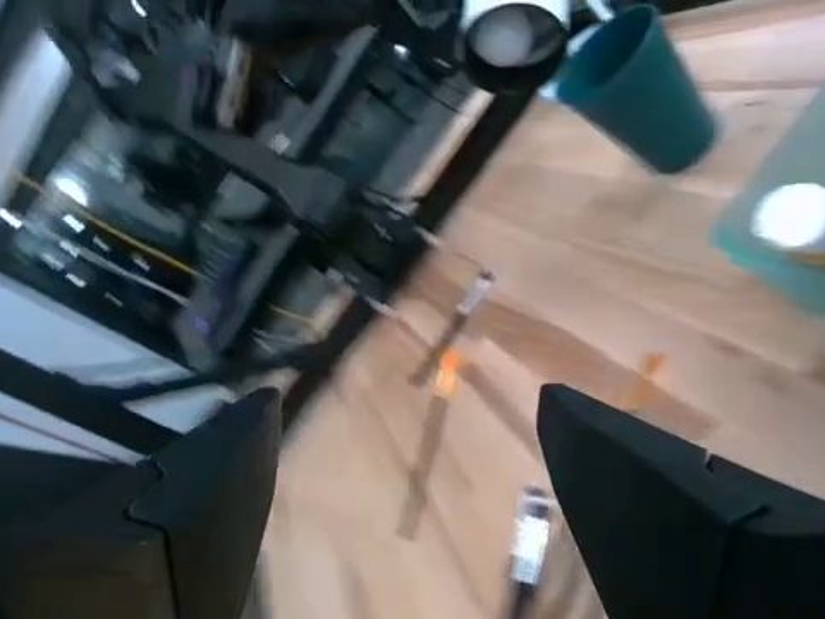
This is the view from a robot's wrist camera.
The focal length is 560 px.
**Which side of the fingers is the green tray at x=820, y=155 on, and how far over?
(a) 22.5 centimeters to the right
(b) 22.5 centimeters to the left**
(a) 22.5 centimeters to the right

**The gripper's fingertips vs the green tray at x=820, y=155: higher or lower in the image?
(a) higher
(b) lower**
(b) lower

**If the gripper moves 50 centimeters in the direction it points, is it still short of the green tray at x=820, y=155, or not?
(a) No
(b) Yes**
(a) No

